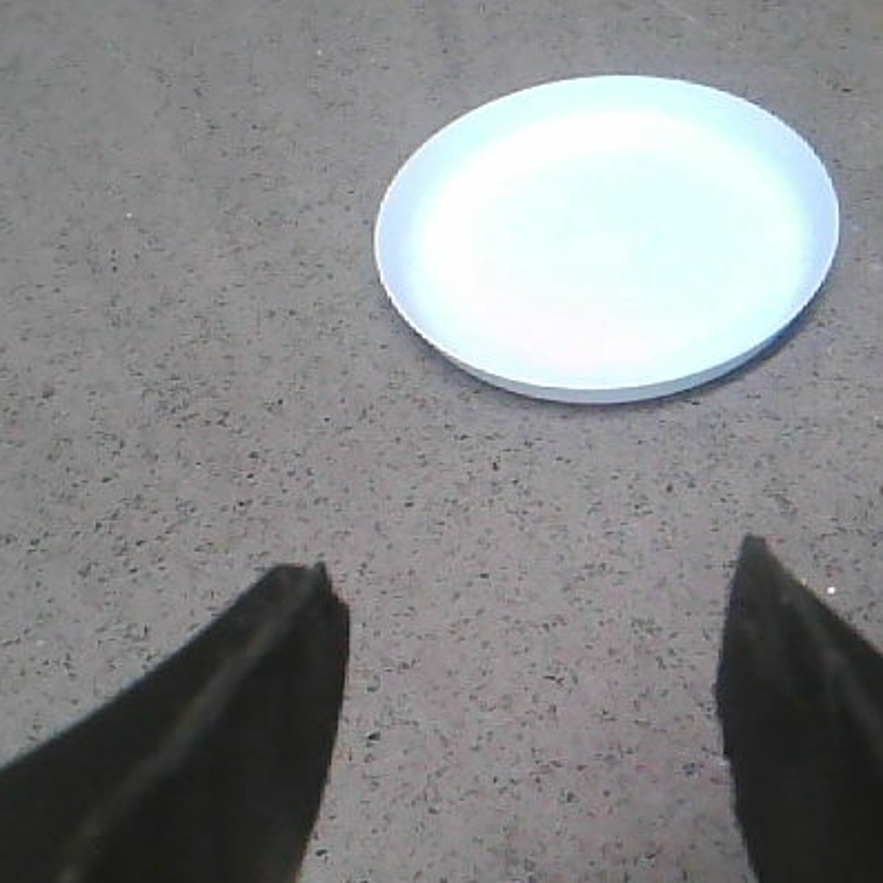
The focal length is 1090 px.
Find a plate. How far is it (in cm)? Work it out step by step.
Position in the image: (592, 239)
Edges: (376, 259), (837, 220)
Size in the image = √((837 - 376)² + (259 - 220)²) = 463 px
Real size ≈ 18.1 cm
Depth = focal length × real size / size in the image = 1090 × 18.1 / 463 = 42.6 cm
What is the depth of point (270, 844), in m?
0.10
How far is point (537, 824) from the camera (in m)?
0.31
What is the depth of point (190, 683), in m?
0.09
